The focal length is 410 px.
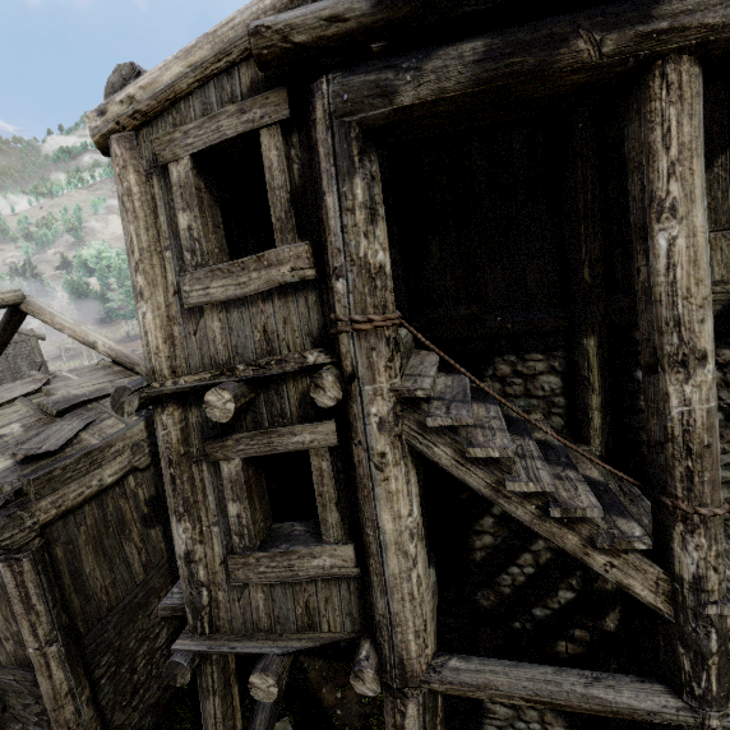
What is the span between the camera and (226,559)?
429cm

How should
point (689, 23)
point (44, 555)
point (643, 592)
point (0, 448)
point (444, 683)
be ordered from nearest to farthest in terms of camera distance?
point (689, 23) < point (643, 592) < point (444, 683) < point (44, 555) < point (0, 448)

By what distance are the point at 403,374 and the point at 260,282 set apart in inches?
61.6

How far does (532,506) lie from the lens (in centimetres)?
341

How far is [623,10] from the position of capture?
2563 millimetres

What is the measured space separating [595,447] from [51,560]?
8.27m

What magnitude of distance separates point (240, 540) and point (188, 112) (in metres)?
4.08

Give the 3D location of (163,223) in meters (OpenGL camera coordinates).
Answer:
(-1.93, 1.35, -3.80)

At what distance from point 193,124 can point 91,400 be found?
7200 mm

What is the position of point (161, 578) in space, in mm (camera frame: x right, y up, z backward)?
(-4251, -4436, -8464)

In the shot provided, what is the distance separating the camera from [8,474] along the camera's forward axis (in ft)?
20.9

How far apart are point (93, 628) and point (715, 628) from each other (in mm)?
8591

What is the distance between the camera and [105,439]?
7.77 metres

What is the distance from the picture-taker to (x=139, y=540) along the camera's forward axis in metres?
8.13

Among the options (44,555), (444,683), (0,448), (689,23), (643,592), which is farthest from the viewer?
(0,448)

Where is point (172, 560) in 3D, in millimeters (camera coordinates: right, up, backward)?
(-4178, -4233, -8812)

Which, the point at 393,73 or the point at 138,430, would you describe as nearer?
the point at 393,73

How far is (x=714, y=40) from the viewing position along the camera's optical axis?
98.9 inches

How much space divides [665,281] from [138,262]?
4347mm

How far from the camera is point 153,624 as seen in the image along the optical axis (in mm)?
8189

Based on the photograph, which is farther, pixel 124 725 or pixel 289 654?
pixel 124 725

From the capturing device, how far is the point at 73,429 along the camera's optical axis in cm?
754

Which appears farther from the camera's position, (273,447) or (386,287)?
(273,447)
